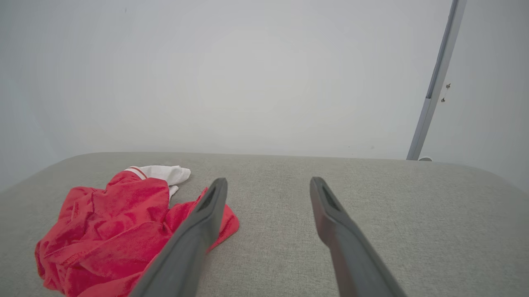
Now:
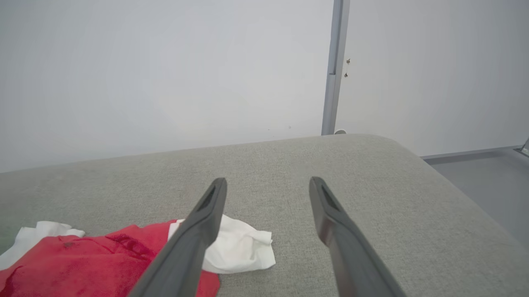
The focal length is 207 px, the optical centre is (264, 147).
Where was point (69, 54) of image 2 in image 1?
[186, 61]
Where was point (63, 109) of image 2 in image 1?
[171, 107]
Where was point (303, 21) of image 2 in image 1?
[406, 42]
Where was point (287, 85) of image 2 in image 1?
[377, 104]
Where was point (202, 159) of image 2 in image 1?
[293, 166]
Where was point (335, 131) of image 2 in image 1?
[420, 158]
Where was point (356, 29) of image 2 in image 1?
[461, 52]
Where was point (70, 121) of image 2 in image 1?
[174, 117]
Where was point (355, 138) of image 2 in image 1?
[458, 168]
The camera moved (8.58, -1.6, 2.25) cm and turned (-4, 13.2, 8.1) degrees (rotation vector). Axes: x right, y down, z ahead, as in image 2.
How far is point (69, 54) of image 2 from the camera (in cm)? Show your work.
In image 1: (186, 61)
Lens distortion: too large to triangulate
Depth ≈ 46.3 cm
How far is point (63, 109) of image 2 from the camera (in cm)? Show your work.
In image 1: (171, 107)
Lens distortion: too large to triangulate
Depth ≈ 52.6 cm
